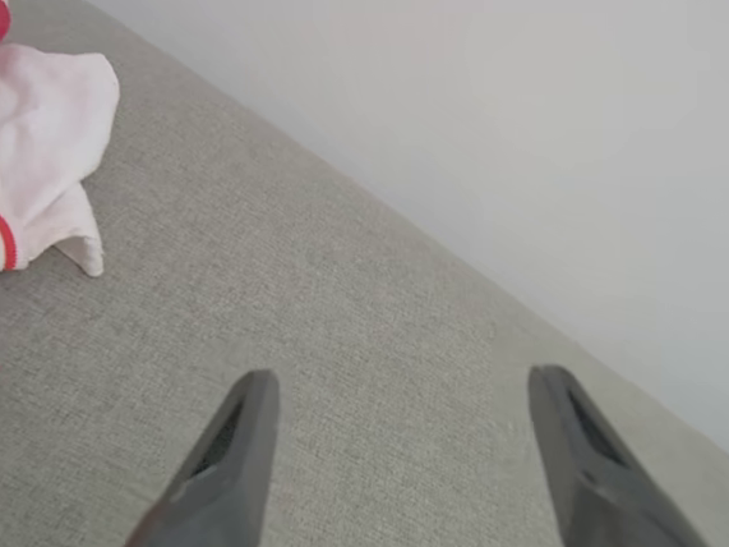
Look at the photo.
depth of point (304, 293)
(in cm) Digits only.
31.2
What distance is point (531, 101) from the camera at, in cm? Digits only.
55.9
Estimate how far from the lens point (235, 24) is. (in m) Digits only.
0.545
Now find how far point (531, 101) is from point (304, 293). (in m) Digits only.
0.346
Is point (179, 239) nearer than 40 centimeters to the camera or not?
Yes.
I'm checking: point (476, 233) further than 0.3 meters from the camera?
Yes.
